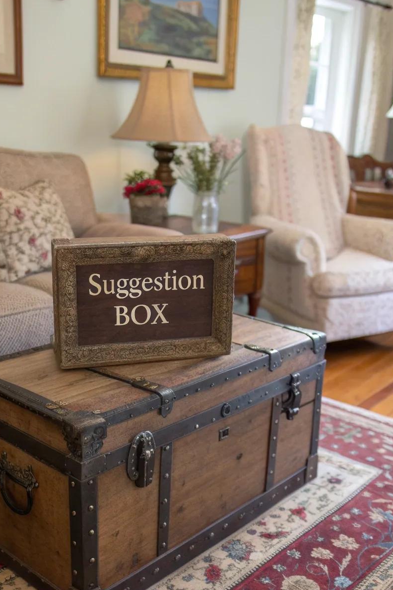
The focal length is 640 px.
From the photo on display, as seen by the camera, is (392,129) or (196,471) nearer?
(196,471)

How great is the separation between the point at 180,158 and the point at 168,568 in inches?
84.2

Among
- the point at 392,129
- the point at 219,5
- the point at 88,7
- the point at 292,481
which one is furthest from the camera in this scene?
the point at 392,129

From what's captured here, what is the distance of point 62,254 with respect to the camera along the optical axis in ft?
4.65

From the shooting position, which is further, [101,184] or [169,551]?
[101,184]

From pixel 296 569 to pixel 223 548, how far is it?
19cm

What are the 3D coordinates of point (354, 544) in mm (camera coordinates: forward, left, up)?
(1707, -420, -664)

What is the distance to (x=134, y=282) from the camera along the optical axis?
150 centimetres

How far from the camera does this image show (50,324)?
6.70ft

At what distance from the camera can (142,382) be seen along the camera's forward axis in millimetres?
1446

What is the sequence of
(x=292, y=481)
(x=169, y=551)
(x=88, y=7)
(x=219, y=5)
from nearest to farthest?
1. (x=169, y=551)
2. (x=292, y=481)
3. (x=88, y=7)
4. (x=219, y=5)

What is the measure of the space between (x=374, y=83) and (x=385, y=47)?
0.29 m

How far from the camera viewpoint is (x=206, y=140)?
2.85 m

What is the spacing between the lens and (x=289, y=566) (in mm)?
1601

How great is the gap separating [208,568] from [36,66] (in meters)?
2.13

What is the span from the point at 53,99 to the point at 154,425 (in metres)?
1.90

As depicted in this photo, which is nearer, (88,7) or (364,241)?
(88,7)

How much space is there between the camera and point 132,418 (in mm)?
1347

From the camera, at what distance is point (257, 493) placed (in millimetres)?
1800

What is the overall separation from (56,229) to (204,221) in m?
0.73

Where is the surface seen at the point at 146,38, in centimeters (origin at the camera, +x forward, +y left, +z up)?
(308, 24, 122)

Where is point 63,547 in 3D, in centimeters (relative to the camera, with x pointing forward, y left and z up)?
(133, 28, -53)

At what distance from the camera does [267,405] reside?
1.75m
